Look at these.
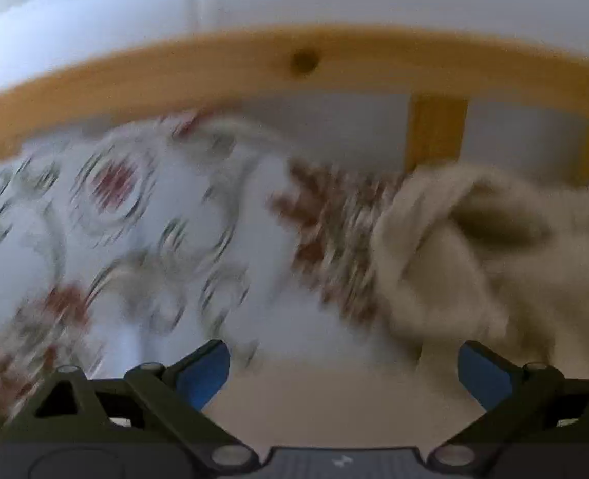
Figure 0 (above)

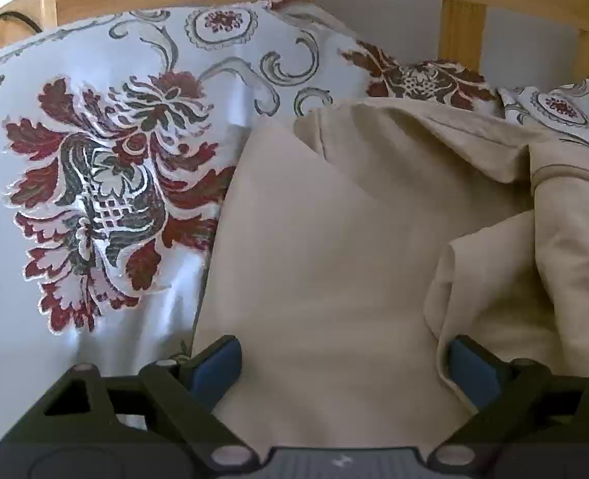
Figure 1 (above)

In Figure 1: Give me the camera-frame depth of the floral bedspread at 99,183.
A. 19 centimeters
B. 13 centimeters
A.
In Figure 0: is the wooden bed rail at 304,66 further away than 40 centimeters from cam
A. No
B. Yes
A.
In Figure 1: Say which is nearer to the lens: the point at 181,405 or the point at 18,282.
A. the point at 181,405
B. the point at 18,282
A.
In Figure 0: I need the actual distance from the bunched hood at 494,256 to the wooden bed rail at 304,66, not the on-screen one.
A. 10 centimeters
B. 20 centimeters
B.
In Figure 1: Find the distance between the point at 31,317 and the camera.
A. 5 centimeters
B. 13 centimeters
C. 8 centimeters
B.
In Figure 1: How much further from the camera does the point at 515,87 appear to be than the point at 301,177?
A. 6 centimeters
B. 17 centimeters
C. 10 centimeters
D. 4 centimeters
B.
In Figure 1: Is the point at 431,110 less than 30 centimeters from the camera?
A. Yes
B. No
A.
